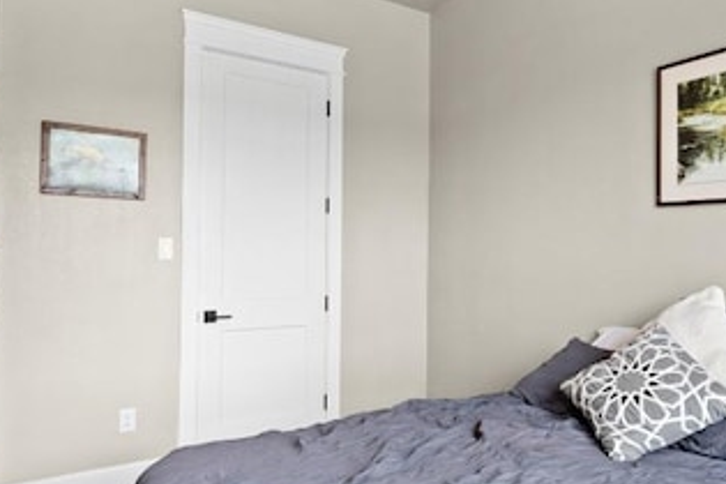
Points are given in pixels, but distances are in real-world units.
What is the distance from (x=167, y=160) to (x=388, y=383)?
1.85 m

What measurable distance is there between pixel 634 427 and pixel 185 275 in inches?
95.5

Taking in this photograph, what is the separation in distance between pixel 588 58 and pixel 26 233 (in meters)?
2.73

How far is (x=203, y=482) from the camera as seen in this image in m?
1.62

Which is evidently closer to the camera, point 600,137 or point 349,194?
point 600,137

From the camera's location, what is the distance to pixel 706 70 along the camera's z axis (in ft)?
7.68

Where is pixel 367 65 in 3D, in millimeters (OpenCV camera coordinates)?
(55, -1094, 4013)

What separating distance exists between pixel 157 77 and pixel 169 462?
222cm

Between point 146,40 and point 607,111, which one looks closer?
point 607,111

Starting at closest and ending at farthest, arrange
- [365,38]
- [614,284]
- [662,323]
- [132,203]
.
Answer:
[662,323], [614,284], [132,203], [365,38]

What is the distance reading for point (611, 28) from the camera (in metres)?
2.81

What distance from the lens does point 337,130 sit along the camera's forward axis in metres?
3.88

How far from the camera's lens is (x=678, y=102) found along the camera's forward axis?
8.08 ft

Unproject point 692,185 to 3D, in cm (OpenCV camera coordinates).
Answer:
(132, -23, 238)

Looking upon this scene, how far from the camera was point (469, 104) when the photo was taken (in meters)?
3.79

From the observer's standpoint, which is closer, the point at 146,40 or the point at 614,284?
the point at 614,284

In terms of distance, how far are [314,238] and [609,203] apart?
5.72ft

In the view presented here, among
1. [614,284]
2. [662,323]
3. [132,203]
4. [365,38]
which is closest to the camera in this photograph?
[662,323]

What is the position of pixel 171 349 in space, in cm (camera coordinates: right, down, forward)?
(-96, 56, 340)

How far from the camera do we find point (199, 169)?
3.49m

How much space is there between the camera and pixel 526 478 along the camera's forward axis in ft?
5.05

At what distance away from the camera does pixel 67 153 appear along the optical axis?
320cm

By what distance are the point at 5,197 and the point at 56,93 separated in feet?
1.76
